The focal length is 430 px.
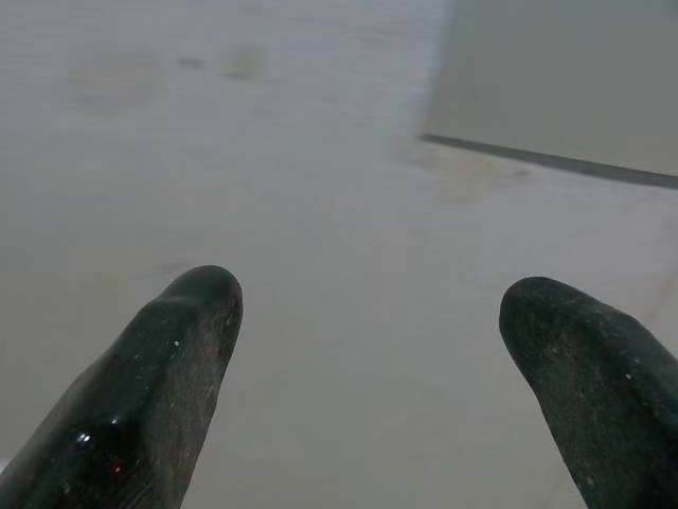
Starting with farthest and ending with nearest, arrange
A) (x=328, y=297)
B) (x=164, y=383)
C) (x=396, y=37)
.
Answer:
1. (x=328, y=297)
2. (x=396, y=37)
3. (x=164, y=383)

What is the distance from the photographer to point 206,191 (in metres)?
0.359

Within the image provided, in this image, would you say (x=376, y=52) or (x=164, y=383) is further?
(x=376, y=52)

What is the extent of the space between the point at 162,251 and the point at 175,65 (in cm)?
15.7

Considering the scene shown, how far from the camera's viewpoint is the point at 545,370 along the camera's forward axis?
0.086m

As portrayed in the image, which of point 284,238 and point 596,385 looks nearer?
point 596,385

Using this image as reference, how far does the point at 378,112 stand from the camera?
13.16 inches

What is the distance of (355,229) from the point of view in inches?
14.96

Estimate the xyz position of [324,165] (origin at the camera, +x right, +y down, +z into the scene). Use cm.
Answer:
(-1.8, -7.2, 35.3)

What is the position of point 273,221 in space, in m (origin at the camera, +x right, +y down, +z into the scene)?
(-0.063, -0.029, 0.374)

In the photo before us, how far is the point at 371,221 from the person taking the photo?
0.376 meters

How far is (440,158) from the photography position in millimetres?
351

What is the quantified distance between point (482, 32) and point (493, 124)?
67 mm

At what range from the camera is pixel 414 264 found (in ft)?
1.301

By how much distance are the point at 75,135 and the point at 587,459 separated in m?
0.387

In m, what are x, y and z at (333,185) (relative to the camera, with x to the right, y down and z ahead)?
(-0.011, -0.057, 0.360)

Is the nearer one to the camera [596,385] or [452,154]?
[596,385]

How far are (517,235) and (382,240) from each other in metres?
0.119

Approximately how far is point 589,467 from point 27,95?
0.407m

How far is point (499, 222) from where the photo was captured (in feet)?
1.241

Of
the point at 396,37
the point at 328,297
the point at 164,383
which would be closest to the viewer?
the point at 164,383

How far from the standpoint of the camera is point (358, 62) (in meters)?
0.317

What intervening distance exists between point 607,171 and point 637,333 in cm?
34.1
